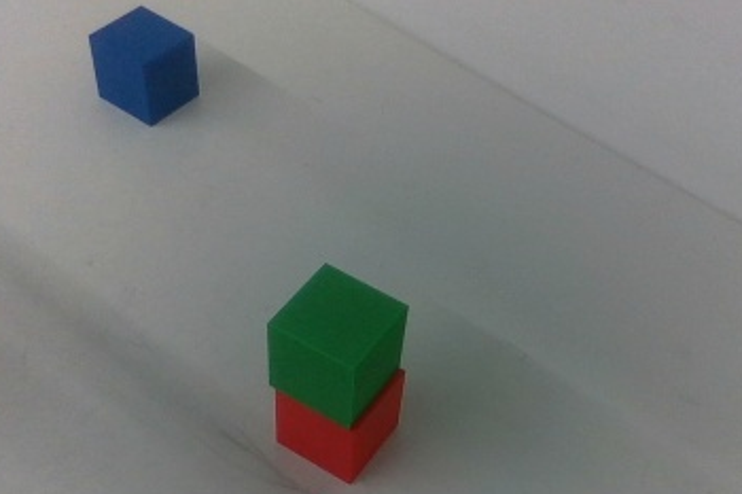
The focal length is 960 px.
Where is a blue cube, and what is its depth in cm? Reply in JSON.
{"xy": [143, 45], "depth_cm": 64.3}
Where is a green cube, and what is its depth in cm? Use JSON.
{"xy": [336, 331], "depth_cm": 45.1}
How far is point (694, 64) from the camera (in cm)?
64.8
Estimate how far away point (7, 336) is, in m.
0.551
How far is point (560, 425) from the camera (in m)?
0.561
